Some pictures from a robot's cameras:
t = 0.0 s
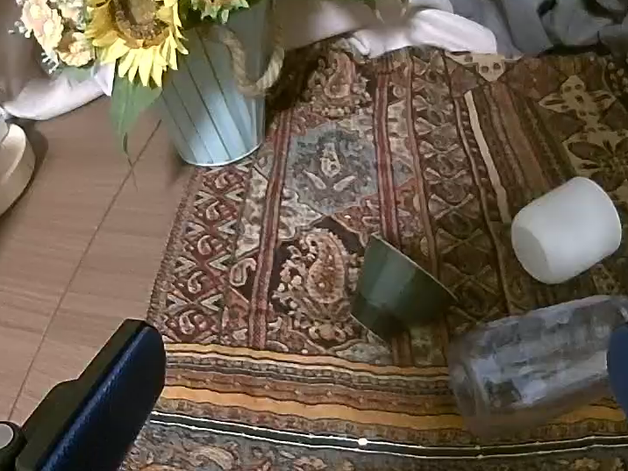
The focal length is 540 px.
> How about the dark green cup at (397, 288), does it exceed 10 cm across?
No.
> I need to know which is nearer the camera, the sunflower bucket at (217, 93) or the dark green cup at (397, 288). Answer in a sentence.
Pretty sure it's the dark green cup.
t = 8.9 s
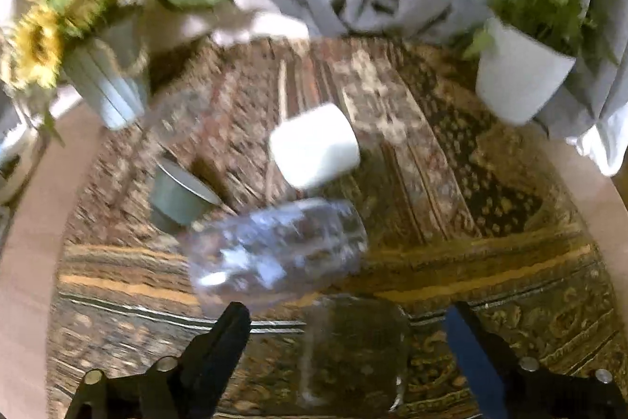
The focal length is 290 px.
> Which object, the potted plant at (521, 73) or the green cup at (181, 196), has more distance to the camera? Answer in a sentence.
The more distant is the potted plant.
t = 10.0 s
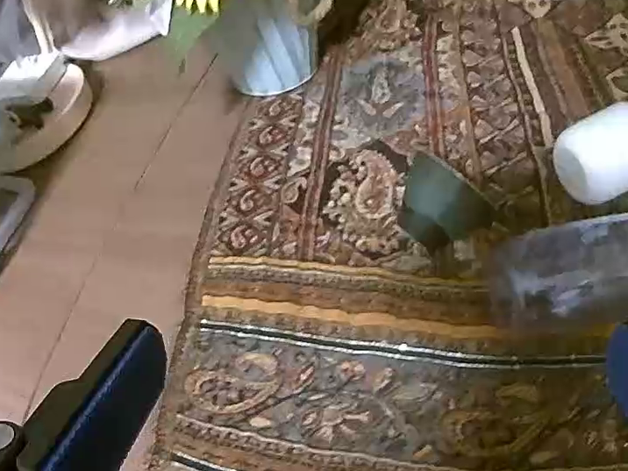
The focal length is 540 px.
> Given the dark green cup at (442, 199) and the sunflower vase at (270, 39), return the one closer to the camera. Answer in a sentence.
The dark green cup is the nearer one.
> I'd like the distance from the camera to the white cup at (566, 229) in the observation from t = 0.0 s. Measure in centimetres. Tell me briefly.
Around 36.9 cm.
